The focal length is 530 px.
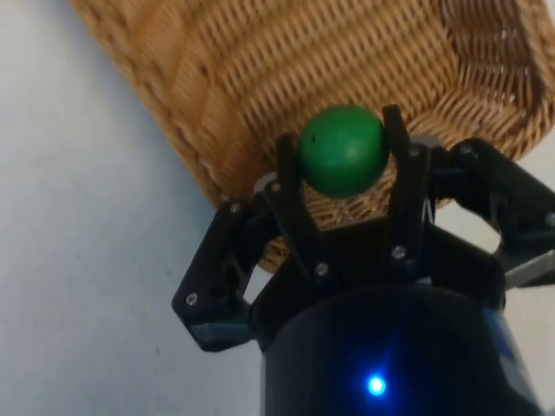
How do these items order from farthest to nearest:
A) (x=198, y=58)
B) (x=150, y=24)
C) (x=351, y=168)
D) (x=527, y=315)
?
(x=527, y=315) → (x=198, y=58) → (x=150, y=24) → (x=351, y=168)

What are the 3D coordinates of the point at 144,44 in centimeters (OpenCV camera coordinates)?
(-6.3, -8.1, 24.8)

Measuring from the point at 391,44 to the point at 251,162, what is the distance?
0.106 meters

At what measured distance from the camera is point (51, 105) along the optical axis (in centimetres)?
30.2

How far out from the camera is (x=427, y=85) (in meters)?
0.321

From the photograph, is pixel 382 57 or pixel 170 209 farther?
pixel 170 209

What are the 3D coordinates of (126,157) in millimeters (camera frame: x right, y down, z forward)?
(-93, -37, 323)

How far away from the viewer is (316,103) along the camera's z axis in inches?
12.39

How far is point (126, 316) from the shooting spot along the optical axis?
0.377 metres

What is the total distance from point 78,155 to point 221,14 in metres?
0.120

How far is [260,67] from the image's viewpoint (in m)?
0.299

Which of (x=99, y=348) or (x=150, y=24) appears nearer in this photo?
(x=150, y=24)

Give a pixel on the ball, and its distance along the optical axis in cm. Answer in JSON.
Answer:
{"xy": [344, 150], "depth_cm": 19.7}

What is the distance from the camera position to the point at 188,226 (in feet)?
1.154

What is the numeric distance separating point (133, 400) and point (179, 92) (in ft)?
0.862

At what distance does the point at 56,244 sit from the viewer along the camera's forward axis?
0.342m

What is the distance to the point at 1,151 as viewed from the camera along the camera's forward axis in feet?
1.016

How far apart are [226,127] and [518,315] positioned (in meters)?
0.298
